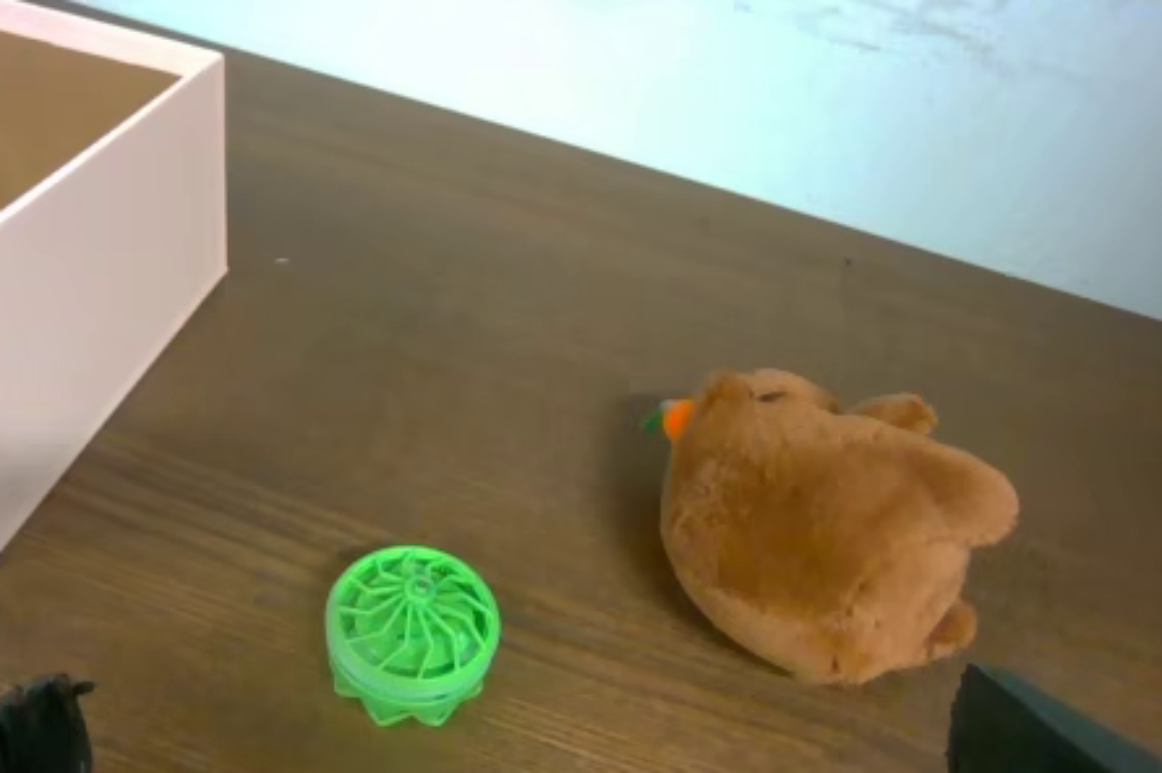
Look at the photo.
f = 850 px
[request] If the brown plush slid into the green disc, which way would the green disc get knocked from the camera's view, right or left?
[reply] left
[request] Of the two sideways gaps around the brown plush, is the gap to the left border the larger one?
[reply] yes
